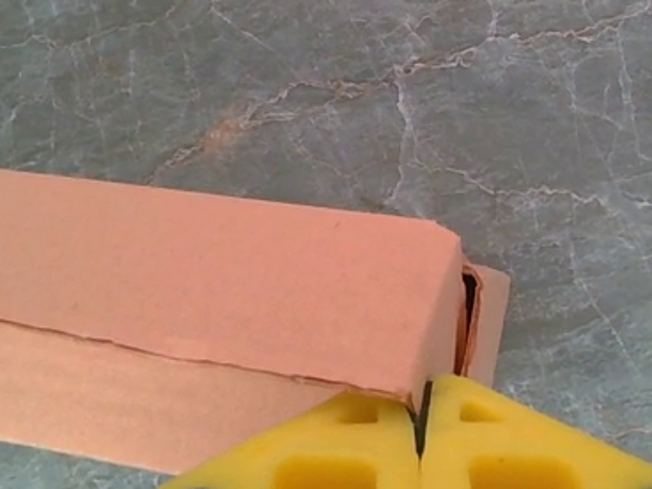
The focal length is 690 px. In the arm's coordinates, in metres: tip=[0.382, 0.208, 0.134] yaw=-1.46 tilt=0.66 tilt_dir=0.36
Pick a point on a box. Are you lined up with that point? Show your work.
Box: pixel (128, 325)
Spot straight below the gripper: (499, 342)
Gap right in the picture ~ -0.038 m
Gap up in the picture ~ 0.011 m
Picture right, in the arm's axes = (cos(yaw), sin(yaw)) = (cos(-1.46), sin(-1.46)) = (0.111, -0.994)
Picture up, in the arm's axes = (-sin(yaw), cos(yaw)) = (0.994, 0.111)
Move = gap right * picture right + gap up * picture up = -0.038 * (0.111, -0.994) + 0.011 * (0.994, 0.111) = (0.007, 0.039) m
Goal = tip + move = (0.382, 0.208) + (0.007, 0.039) = (0.389, 0.247) m
Distance to move = sqrt(0.007**2 + 0.039**2) = 0.040 m
Lined up (within 0.02 m)? 0.040 >= 0.02, so no
